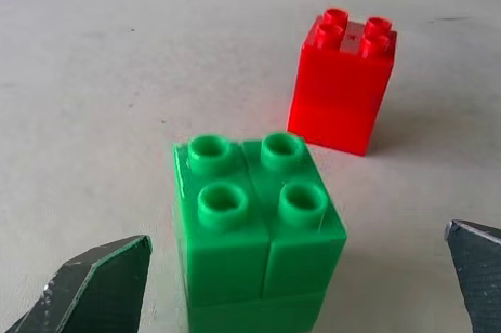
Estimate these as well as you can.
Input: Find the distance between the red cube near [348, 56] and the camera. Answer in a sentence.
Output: The red cube near [348, 56] sits about 141 millimeters away.
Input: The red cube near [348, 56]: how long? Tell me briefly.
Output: Approximately 46 millimeters.
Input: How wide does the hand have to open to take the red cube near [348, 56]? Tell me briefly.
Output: 30 millimeters
